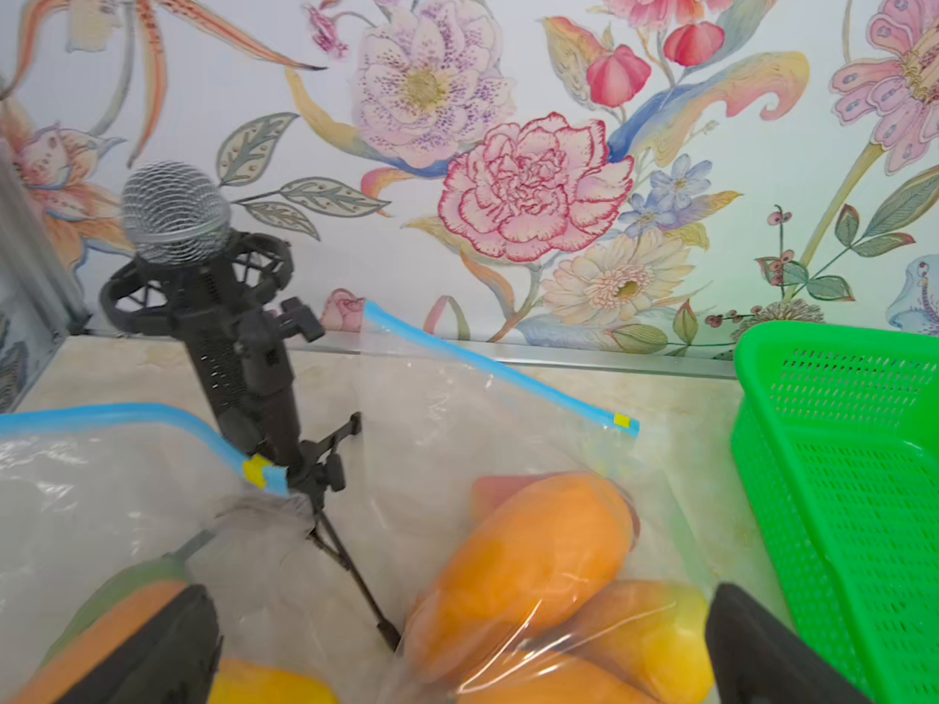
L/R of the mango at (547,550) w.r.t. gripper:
Right.
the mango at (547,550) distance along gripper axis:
12 centimetres.
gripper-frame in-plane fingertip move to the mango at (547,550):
4 centimetres right / 13 centimetres down.
